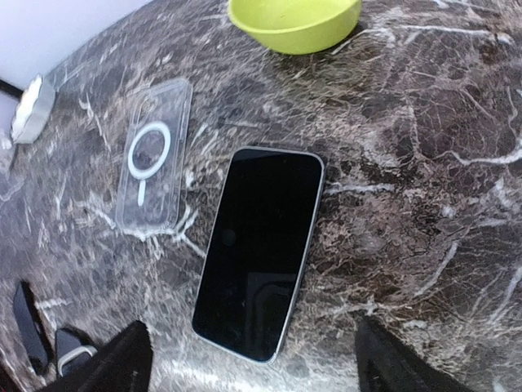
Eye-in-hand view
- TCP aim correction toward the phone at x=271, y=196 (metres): right by 0.011 and up by 0.006
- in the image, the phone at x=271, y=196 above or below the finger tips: above
